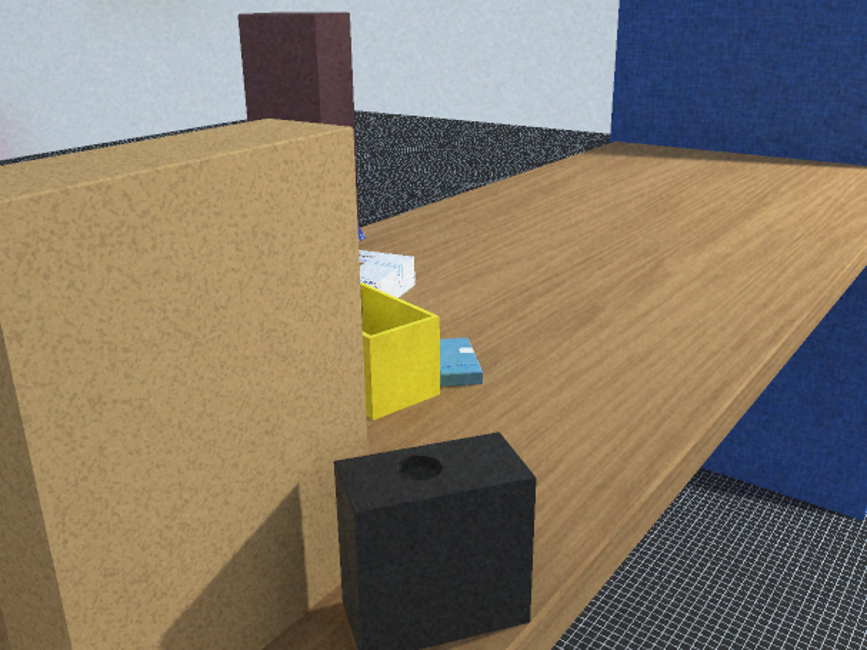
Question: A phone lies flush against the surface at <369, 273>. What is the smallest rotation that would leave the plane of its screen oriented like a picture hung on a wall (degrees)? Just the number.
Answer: 90

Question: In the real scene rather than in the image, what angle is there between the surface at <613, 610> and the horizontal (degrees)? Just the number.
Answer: 0

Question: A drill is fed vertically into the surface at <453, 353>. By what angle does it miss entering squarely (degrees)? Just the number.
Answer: 0

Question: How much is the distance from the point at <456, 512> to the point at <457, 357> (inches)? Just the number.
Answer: 10.8

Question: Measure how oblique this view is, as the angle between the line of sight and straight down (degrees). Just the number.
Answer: 67

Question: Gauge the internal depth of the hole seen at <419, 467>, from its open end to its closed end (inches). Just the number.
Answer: 0.2

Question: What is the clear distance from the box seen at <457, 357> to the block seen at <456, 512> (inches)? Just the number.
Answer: 7.7

